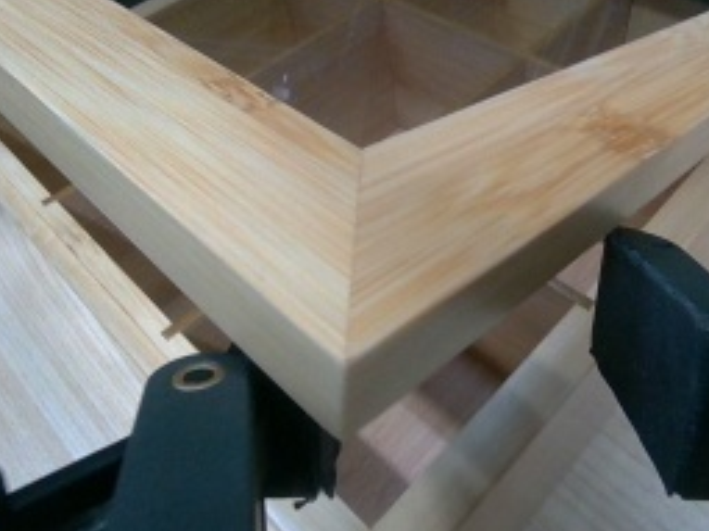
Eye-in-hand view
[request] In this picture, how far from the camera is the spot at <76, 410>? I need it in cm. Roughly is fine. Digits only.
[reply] 23
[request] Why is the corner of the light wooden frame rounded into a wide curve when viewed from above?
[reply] The corner is not a wide curve; the two sides of the frame meet at an angled joint that forms a pointed corner.
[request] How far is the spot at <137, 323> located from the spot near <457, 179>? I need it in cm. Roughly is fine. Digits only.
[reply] 10
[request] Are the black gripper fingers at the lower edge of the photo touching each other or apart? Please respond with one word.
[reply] Apart
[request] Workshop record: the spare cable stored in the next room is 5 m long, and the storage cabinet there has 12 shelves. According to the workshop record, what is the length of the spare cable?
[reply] It is 5 m long.
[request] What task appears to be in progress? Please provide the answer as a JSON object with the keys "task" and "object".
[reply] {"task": "positioning a gripper around the corner of an object", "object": "wooden frame with a compartmented interior"}
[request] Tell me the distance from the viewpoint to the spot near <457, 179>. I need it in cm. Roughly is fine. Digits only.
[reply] 8
